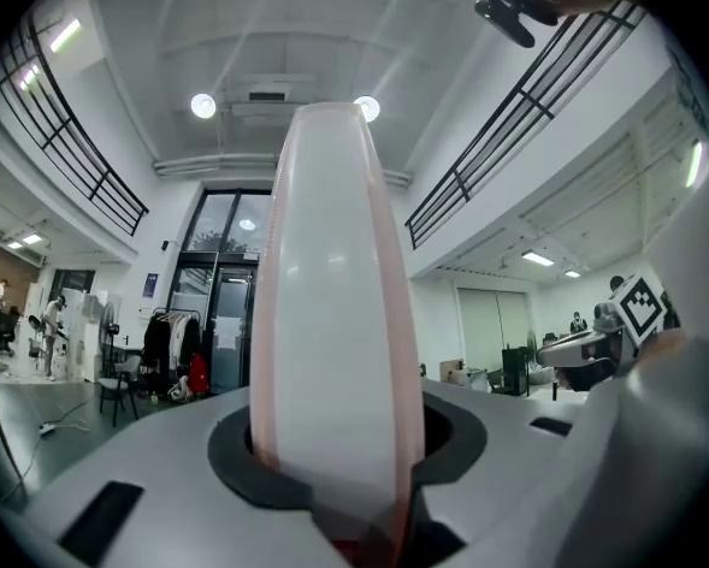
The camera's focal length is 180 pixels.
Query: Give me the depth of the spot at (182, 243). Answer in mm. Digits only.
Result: 2799
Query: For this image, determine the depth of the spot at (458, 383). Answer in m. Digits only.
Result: 2.833
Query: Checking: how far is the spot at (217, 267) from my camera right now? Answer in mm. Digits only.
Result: 2902
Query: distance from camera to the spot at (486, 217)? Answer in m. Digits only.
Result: 1.842
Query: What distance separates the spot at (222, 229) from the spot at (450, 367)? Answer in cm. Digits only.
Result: 545.1
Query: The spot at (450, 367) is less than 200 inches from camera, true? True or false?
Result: True
